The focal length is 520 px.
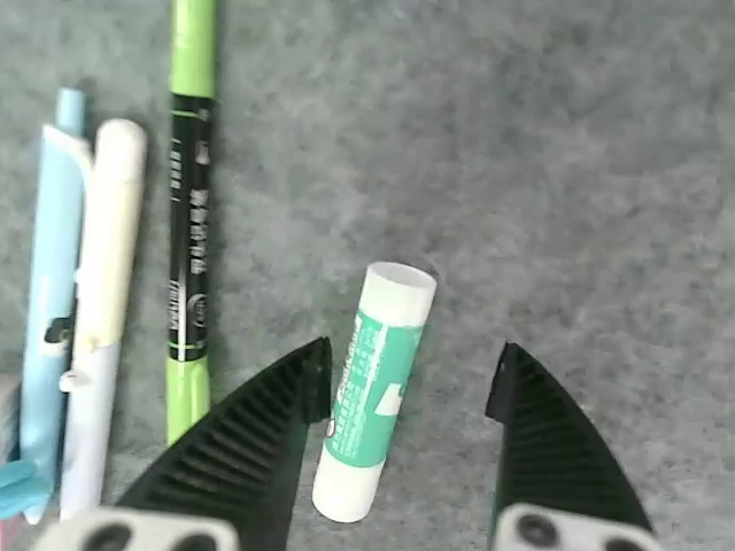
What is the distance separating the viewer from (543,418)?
0.103 m

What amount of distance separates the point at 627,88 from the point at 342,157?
8.0cm

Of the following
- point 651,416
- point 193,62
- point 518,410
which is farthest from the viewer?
point 651,416

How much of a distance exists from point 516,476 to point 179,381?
0.356ft

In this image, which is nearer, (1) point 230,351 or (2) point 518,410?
(2) point 518,410

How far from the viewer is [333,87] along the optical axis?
140 millimetres

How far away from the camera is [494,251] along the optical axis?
0.155m

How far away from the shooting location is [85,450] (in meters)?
0.165

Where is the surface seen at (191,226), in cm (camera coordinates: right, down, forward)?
(-5.2, -1.4, 14.4)

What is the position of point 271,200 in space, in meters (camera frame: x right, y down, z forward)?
(-0.031, -0.022, 0.149)

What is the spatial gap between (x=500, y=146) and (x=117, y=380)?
0.454ft

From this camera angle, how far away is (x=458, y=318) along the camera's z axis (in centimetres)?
16.2

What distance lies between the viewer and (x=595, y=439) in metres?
0.096

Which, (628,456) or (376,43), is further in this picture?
(628,456)

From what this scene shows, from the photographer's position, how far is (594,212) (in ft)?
0.498

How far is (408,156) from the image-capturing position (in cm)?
14.6

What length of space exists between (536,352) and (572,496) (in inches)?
3.42

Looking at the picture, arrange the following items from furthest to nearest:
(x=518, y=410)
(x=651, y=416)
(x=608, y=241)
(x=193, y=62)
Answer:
(x=651, y=416) → (x=608, y=241) → (x=193, y=62) → (x=518, y=410)

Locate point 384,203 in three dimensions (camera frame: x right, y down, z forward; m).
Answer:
(0.001, -0.021, 0.150)

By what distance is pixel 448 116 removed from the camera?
0.142 m

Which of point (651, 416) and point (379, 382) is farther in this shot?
point (651, 416)

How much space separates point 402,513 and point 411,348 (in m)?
0.074

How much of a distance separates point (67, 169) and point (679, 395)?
20.0 centimetres
